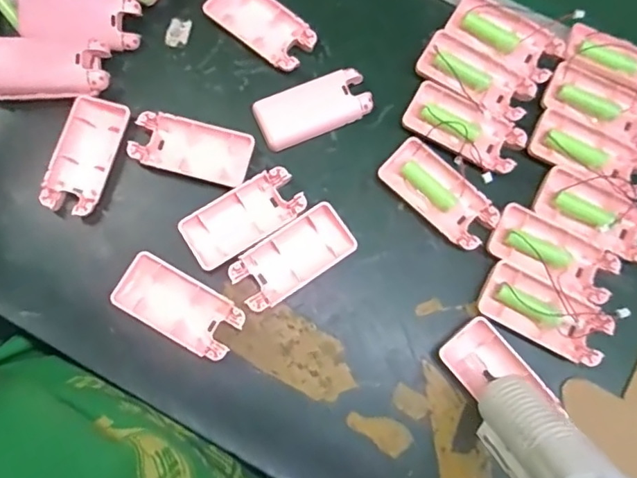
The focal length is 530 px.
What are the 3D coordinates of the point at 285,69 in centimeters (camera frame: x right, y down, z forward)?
(-2.7, -14.1, 44.1)

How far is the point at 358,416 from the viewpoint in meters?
0.397

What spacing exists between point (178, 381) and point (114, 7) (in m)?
0.302

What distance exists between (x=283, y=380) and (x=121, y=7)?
1.063 ft

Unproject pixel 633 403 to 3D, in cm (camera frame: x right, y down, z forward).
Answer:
(23.4, 12.3, 41.7)

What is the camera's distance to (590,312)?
415 millimetres

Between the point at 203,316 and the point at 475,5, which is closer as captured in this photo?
the point at 203,316

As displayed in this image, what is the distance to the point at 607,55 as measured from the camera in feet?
1.487

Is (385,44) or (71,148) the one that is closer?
(71,148)

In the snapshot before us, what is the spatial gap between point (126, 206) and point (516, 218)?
1.016 ft

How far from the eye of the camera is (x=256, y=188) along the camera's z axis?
42.0 cm

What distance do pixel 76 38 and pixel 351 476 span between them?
39.4 cm

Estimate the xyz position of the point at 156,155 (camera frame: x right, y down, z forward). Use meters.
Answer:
(-0.131, -0.068, 0.421)

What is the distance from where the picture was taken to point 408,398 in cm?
40.3

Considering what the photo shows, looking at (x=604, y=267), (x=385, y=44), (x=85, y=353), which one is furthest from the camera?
(x=385, y=44)

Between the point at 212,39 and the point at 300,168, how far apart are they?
0.139 meters

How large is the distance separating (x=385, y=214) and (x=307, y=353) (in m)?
0.127

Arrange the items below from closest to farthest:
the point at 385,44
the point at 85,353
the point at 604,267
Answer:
1. the point at 85,353
2. the point at 604,267
3. the point at 385,44

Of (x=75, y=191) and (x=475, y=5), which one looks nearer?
(x=75, y=191)

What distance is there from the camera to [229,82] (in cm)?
44.6

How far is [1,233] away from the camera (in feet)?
1.341

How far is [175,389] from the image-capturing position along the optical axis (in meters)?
0.384

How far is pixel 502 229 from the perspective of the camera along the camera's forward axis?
427 millimetres
